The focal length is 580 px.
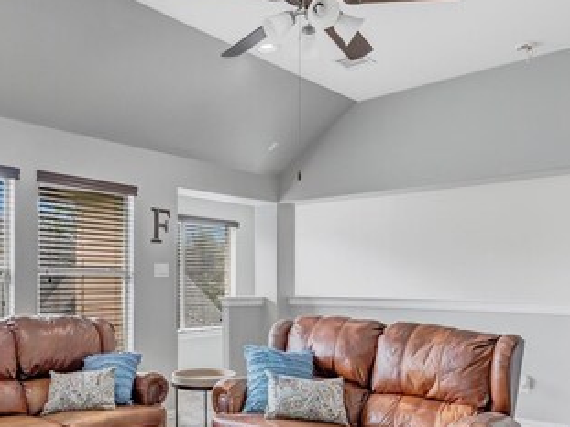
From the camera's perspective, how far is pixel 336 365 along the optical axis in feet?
12.3

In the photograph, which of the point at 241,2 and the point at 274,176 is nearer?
the point at 241,2

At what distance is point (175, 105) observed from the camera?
16.6 feet

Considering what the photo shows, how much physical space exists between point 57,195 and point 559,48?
14.1 feet

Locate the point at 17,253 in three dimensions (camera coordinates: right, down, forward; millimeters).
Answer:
(-2069, 309, 4203)

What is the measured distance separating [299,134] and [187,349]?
298cm

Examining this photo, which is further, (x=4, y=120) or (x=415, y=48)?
(x=415, y=48)

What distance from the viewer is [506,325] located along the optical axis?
5712mm

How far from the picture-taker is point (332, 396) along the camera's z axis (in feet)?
11.3

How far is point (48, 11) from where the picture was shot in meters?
3.62

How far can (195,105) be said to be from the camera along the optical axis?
520 cm

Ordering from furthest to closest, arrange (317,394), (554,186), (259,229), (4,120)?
(259,229) > (554,186) > (4,120) > (317,394)

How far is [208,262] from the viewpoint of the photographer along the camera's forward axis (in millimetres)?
7641

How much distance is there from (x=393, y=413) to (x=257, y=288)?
3792mm

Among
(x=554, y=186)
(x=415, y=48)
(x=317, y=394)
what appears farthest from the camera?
(x=554, y=186)

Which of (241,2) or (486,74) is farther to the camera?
(486,74)

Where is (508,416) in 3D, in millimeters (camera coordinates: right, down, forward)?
(1130, 1058, 3106)

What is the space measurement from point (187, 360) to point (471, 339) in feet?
14.8

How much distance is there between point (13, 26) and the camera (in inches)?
141

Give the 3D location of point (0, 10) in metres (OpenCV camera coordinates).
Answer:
(-1.76, -1.25, 3.45)

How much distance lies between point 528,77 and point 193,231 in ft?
13.5

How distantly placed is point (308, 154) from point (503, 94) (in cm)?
207

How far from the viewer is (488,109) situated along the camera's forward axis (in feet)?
18.4
